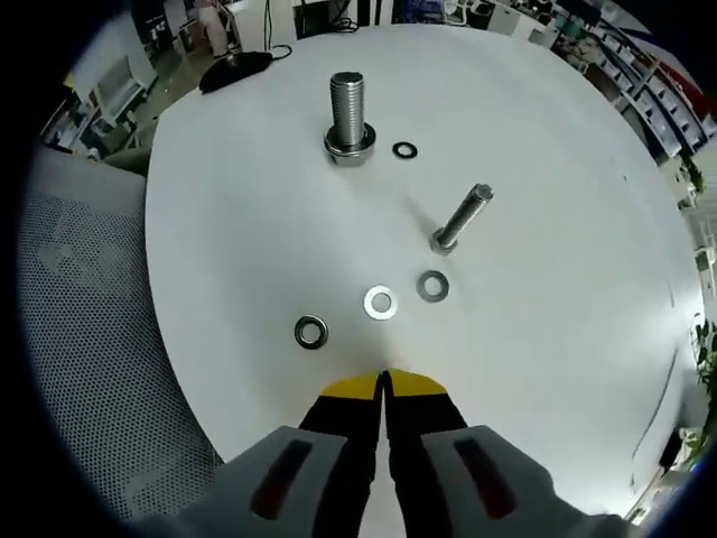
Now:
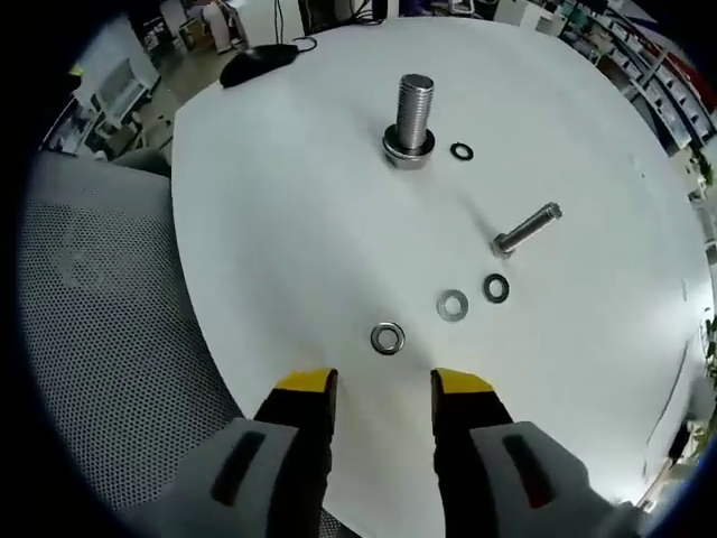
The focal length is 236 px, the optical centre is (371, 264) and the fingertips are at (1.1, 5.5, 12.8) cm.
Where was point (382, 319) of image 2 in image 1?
[306, 313]
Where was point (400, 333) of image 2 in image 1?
[324, 327]
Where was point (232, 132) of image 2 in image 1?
[202, 137]
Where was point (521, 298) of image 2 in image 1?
[462, 295]
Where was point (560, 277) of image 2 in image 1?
[511, 275]
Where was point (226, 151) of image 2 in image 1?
[195, 155]
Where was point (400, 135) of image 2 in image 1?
[338, 132]
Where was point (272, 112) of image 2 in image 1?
[239, 117]
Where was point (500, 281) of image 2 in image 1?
[438, 279]
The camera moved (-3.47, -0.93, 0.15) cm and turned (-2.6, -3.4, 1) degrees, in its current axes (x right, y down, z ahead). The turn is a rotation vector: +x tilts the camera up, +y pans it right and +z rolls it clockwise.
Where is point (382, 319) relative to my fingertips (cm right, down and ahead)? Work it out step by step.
Match in image 1: (306, 313)
Lens distortion: small
Corrected for the turn = (306, 313) rotated by (2.6, 3.4, -1) degrees = (322, 302)
Parallax in x = 322 - 382 = -60 px
Pixels from centre = 322 - 371 = -49 px
Depth = (focal length * move right - pixels from centre * move ahead) / parallax = (236 * (-3.47) - (-49) * 0.15) / (-60) = (-818.92 - (-7.35)) / (-60) = -811.57 / (-60) = 13.5 cm
Right of the camera: about 0.7 cm
Down from the camera: about 3.3 cm
From the fingertips = (right, down, depth) - fingertips = (0.7, 3.3, 13.5) - (1.1, 5.5, 12.8) = (-0.4, -2.2, 0.7) cm
Between the fingers? no
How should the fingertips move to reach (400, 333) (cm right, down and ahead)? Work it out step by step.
Match in image 1: (324, 327)
Lens distortion: small
Corrected for the turn = (324, 327) rotated by (2.6, 3.4, -1) degrees = (340, 316)
Parallax in x = 340 - 400 = -60 px
Pixels from centre = 340 - 371 = -31 px
Depth = (focal length * move right - pixels from centre * move ahead) / parallax = (236 * (-3.47) - (-31) * 0.15) / (-60) = (-818.92 - (-4.65)) / (-60) = -814.27 / (-60) = 13.6 cm
Right of the camera = (x - centre x) * depth / focal length = (400 - 371) * 13.6 / 236 = 1.7 cm
Down from the camera = (y - centre y) * depth / focal length = (333 - 264) * 13.6 / 236 = 4.0 cm
From the fingertips = (right, down, depth) - fingertips = (1.7, 4.0, 13.6) - (1.1, 5.5, 12.8) = (0.6, -1.5, 0.8) cm
Between the fingers? maybe
